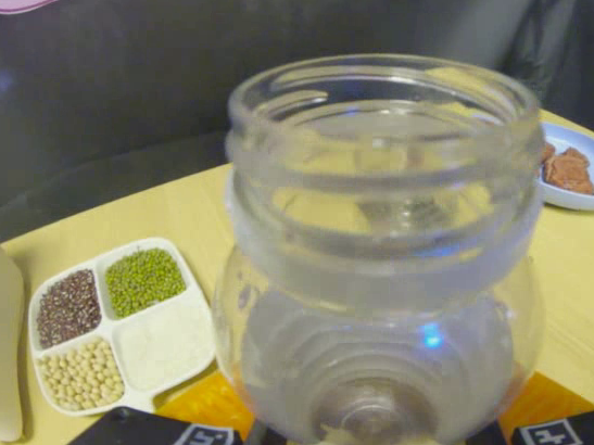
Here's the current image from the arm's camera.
1. Where along the depth axis is the point at 130,240, counting from the camera in cm? Round it.
~33cm
2. what depth is the point at 228,1 at
Give it in cm. Round it.
~40cm
3. Please tell me the depth of the point at 536,17 as seen from the camera. Give it in cm. Round it.
~57cm
4. Tell me the distance between the camera and the point at 203,353. Give it in cm. Round it.
~21cm
5. What's the camera's distance to the point at 310,25 in cm? Round it.
~46cm
6. Is the camera closer to the point at 113,36 than to the point at 344,406? True or false?
false
